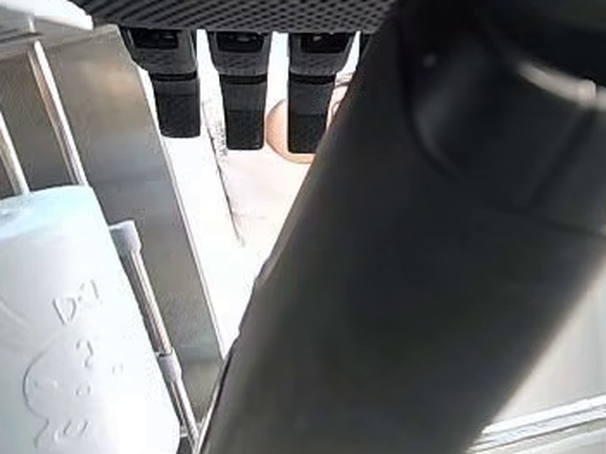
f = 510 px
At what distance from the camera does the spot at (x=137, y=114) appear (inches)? 15.7 inches
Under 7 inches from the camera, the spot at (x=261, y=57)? yes
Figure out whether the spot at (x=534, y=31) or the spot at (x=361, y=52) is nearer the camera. the spot at (x=534, y=31)
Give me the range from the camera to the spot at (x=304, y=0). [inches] 2.9 inches
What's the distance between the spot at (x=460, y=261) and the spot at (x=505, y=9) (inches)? 1.0 inches
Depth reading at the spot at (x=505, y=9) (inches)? 1.9 inches
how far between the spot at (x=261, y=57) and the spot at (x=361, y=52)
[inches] 1.1 inches
